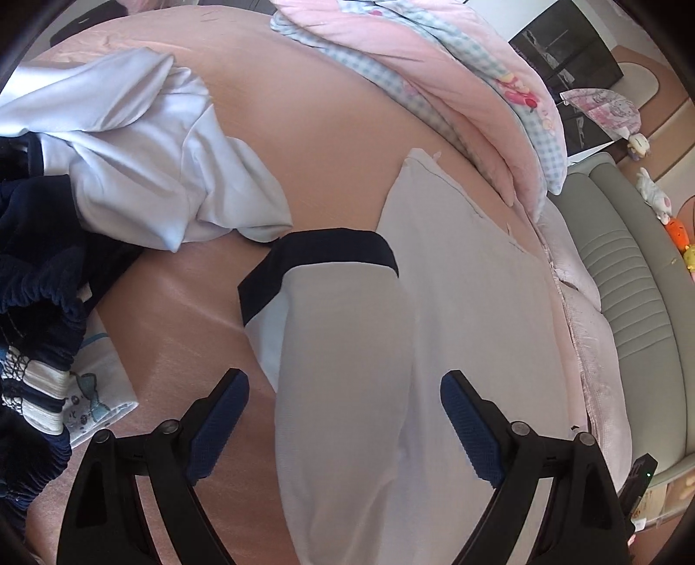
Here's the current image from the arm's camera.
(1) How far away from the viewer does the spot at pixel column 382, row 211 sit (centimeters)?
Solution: About 23.7 centimeters from the camera.
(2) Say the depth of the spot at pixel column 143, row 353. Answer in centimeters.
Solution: About 9.7 centimeters.
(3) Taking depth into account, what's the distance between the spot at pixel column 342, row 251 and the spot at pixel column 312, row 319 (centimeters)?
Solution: Estimated: 2.8 centimeters.
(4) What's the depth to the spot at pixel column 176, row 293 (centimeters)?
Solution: Looks like 11.8 centimeters.
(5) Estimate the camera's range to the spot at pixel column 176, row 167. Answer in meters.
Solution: About 0.112 meters from the camera.
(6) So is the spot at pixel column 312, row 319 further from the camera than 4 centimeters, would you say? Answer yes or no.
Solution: yes
